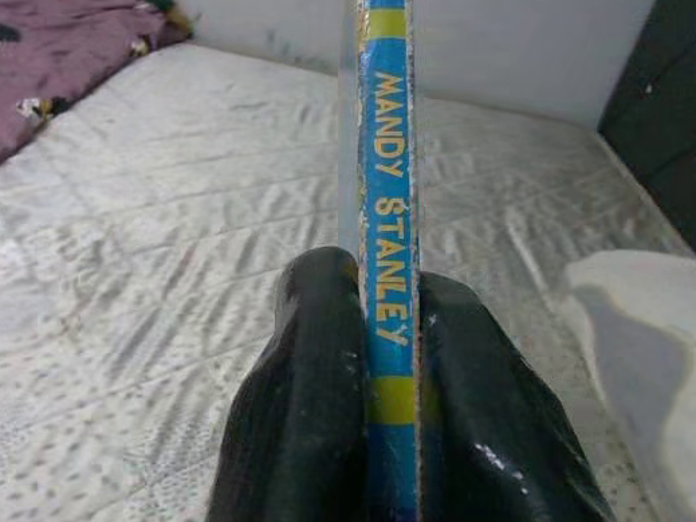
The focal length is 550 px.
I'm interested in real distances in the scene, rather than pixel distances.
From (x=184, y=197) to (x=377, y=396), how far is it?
733 mm

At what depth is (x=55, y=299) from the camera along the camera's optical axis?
561mm

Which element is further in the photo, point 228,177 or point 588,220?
point 588,220

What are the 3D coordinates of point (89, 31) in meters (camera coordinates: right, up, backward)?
(-0.543, 0.481, -1.125)

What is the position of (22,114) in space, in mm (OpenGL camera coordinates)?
(-495, 222, -817)

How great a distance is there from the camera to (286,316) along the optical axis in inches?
3.15

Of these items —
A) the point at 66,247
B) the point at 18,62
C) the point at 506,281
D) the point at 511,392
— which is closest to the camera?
the point at 511,392

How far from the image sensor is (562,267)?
2.645 ft

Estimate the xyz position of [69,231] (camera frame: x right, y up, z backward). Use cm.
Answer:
(-33.6, 3.5, -65.2)

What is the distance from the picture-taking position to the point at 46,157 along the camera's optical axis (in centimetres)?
77.5

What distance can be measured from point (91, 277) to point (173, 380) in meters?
0.18

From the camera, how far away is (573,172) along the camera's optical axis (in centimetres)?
108.5

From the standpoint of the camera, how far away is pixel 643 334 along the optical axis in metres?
0.55

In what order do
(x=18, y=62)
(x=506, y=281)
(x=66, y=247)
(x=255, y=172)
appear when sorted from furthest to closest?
(x=18, y=62) → (x=255, y=172) → (x=506, y=281) → (x=66, y=247)

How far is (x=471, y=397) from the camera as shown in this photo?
2.46 inches

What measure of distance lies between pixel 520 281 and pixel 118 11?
41.12 inches

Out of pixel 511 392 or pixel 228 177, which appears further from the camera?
pixel 228 177

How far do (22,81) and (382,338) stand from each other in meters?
1.05

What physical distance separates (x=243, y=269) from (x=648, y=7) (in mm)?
1082

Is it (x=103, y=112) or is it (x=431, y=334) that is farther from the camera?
(x=103, y=112)

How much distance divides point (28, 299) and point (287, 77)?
0.83 meters

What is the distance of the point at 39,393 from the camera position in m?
0.47

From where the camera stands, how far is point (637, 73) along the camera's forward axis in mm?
1167
